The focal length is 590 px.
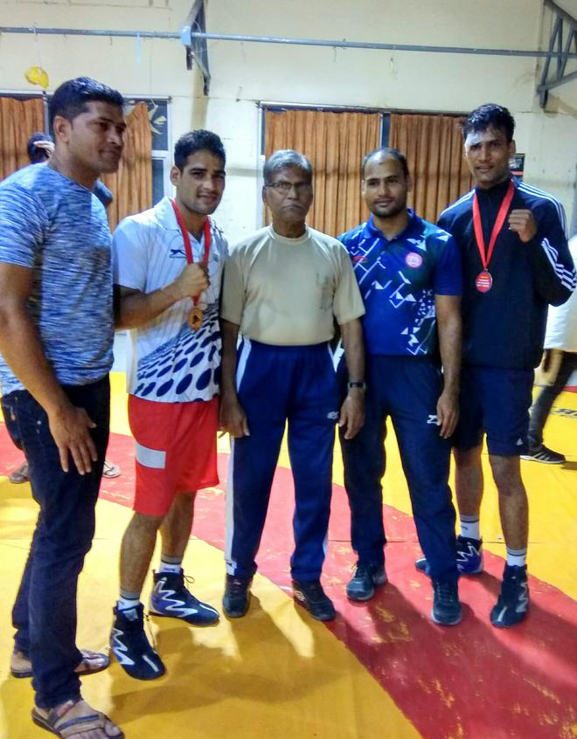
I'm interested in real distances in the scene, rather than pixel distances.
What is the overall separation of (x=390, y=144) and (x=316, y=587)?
6717 mm

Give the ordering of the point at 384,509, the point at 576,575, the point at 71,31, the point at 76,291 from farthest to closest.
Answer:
the point at 71,31, the point at 384,509, the point at 576,575, the point at 76,291

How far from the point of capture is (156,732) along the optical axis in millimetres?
1705

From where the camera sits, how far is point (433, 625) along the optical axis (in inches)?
88.6

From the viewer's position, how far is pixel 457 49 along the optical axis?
21.8ft

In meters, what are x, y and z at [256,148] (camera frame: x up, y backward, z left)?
(2.88, -7.73, 0.41)

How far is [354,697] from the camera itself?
1875 millimetres

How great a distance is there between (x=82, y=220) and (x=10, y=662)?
1.45 metres

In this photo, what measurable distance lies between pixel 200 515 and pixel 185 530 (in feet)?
2.79

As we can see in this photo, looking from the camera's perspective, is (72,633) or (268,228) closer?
(72,633)

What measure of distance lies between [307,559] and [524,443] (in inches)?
37.6

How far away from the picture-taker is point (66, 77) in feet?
24.7

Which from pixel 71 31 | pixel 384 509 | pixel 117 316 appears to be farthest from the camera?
pixel 71 31

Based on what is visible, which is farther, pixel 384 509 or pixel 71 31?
pixel 71 31

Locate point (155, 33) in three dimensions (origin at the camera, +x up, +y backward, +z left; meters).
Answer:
(3.54, -6.27, 1.41)

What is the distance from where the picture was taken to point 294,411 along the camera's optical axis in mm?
2262

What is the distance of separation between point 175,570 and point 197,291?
1.15 meters

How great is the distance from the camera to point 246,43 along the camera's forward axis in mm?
7453

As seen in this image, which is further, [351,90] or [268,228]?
[351,90]

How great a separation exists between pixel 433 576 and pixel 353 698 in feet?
2.05

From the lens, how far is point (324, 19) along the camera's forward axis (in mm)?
7430

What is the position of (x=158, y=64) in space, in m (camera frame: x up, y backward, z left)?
(3.84, -7.47, 1.63)

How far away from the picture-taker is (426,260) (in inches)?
86.3
